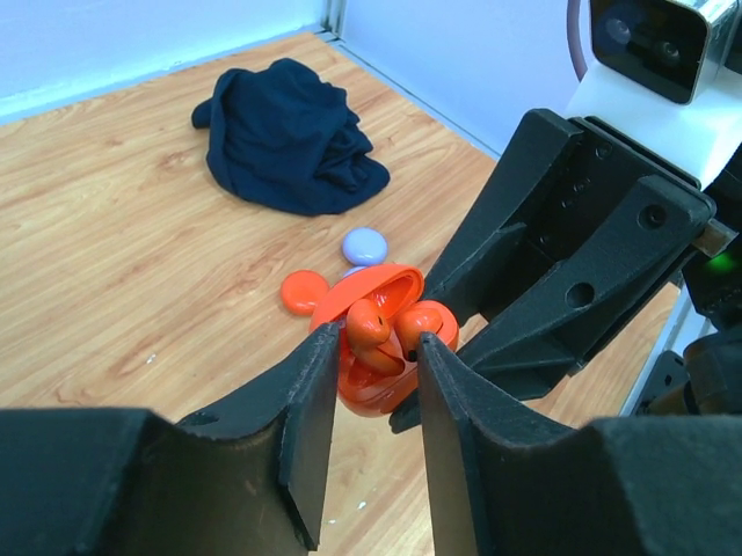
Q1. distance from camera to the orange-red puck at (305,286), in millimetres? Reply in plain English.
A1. Along the camera's viewing axis, the orange-red puck at (305,286) is 444 mm out.

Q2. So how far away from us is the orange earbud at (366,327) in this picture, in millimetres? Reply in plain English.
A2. The orange earbud at (366,327) lies at roughly 143 mm from the camera.

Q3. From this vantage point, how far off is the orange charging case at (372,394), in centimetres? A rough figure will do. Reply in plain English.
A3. The depth of the orange charging case at (372,394) is 15 cm.

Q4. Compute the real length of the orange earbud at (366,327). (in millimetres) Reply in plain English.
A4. The estimate for the length of the orange earbud at (366,327) is 25 mm.

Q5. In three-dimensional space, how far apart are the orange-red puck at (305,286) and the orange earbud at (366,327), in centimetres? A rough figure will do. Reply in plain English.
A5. The vector from the orange-red puck at (305,286) to the orange earbud at (366,327) has a length of 31 cm.

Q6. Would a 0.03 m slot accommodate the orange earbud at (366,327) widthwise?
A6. yep

